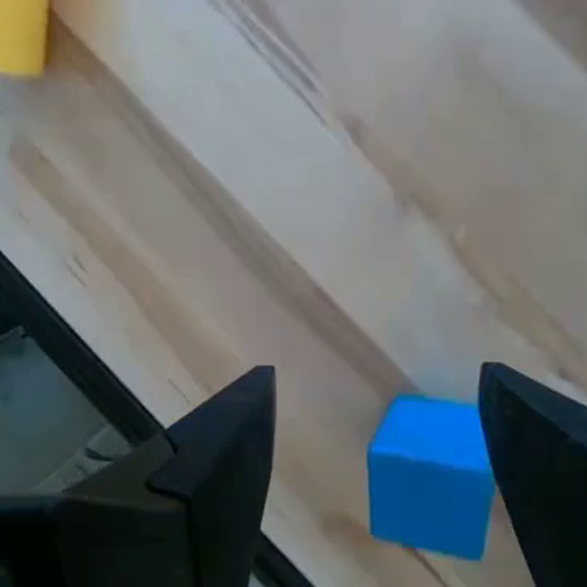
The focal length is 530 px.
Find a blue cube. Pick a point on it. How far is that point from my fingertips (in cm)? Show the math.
Where the fingertips would meet: pixel (385, 384), depth ≈ 10.9 cm
Blue cube: pixel (429, 478), depth ≈ 13.3 cm
Ahead = object depth − fingertip depth = 13.3 − 10.9 = 2.4 cm
Right of the fingertips ≈ 1.4 cm
Down from the fingertips ≈ 2.8 cm
Straight-line distance = √(ahead² + right² + down²) = √(2.4² + 1.4² + 2.8²) = 3.9 cm
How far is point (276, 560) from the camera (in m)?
0.206
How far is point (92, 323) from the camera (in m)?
0.206
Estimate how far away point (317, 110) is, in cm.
14.6
